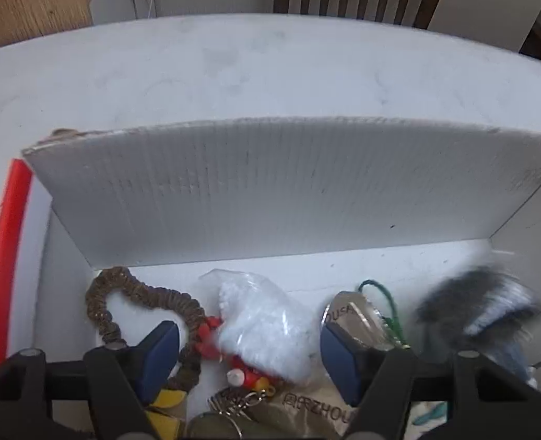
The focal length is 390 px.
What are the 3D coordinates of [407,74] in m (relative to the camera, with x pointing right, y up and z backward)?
(0.134, 0.142, -0.347)

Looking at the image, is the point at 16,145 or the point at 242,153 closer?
the point at 242,153

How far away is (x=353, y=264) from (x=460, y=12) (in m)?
1.187

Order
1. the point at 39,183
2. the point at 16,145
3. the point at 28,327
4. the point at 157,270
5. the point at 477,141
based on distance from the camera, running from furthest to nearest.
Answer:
the point at 16,145 > the point at 157,270 > the point at 477,141 > the point at 39,183 > the point at 28,327

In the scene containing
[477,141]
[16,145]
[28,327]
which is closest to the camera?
[28,327]

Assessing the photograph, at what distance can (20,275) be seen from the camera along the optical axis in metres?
0.116

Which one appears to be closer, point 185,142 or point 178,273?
point 185,142

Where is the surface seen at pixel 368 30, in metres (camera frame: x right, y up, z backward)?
(0.108, 0.207, -0.380)

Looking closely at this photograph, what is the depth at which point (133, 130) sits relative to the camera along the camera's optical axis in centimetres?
13.8

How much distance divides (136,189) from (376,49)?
0.306m

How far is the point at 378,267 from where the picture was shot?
23.6 centimetres

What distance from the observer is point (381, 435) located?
0.059 m

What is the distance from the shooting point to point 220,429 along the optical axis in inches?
6.22

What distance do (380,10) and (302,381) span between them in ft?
3.318

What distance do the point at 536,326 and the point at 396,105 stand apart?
0.213 meters

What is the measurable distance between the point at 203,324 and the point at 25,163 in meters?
0.116

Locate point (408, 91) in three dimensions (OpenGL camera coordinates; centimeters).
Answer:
(12.8, 11.9, -33.3)

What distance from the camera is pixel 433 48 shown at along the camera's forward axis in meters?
0.381

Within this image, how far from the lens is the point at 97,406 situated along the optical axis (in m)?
0.066

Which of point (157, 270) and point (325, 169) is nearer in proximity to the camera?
point (325, 169)

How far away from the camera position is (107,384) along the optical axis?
7.6 centimetres

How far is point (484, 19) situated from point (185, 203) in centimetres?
132.2

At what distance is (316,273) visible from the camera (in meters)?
0.231
